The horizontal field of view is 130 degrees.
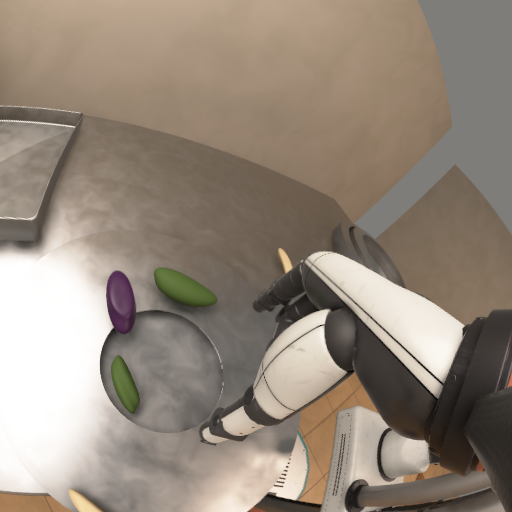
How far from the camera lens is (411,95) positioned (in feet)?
3.741

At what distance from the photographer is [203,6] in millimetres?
472

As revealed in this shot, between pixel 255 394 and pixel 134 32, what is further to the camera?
pixel 134 32

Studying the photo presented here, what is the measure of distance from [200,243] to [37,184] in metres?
0.442

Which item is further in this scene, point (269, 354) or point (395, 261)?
point (395, 261)

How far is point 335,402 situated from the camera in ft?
4.823

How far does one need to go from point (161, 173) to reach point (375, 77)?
4.640 feet

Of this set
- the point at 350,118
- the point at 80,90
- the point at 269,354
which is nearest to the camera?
the point at 269,354

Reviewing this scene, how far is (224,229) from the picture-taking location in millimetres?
633

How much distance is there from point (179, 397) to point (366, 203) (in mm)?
2582

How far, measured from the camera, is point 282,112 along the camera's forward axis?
3.516ft

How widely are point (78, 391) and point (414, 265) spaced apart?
169.28 inches

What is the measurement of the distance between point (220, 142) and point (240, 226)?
0.689 meters

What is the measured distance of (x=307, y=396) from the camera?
9.5cm

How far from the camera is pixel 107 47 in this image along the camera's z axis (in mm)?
464

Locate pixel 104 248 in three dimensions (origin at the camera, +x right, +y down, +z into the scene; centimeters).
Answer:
(-27.7, -1.4, 34.8)

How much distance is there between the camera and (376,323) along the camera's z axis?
7.9 centimetres

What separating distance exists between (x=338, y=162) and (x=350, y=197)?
601mm

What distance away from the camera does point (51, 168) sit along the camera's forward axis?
366mm

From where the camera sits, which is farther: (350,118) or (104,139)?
(350,118)

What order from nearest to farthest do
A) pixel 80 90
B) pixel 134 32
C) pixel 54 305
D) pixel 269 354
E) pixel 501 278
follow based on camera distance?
pixel 269 354
pixel 54 305
pixel 134 32
pixel 80 90
pixel 501 278

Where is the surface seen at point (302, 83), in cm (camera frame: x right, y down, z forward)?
(24.7, -91.7, 93.9)

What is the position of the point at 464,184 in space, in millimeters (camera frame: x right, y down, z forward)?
(3522, -1208, 2521)
